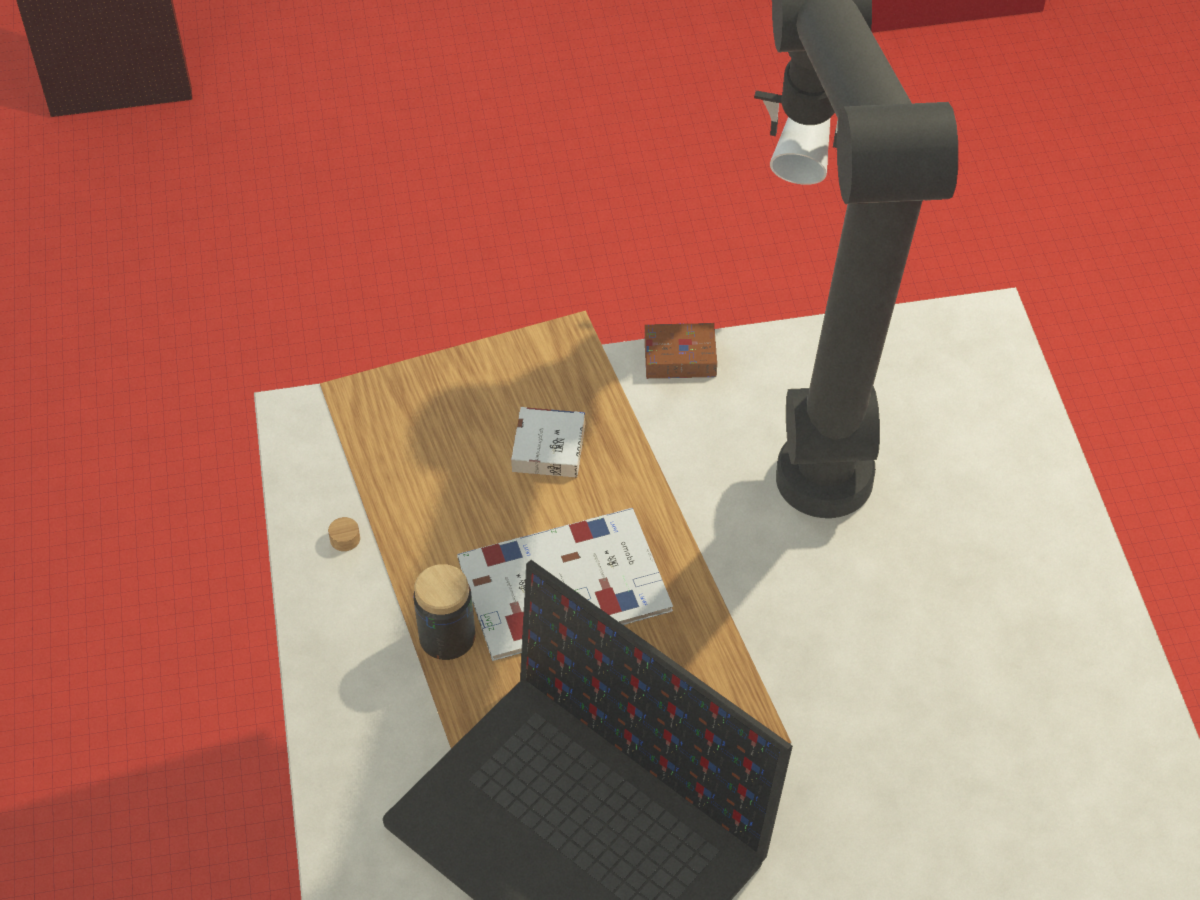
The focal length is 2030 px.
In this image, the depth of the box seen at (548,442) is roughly 2.49m.
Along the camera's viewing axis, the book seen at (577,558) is 2.41m out.
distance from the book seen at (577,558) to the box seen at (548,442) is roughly 0.17m
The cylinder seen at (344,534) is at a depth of 2.42m.
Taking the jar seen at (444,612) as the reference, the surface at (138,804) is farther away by 0.81m.
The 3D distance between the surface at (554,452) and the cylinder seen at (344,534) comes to 0.28m.
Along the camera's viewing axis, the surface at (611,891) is 2.14m out.
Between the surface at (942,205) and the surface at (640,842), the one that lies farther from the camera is the surface at (942,205).
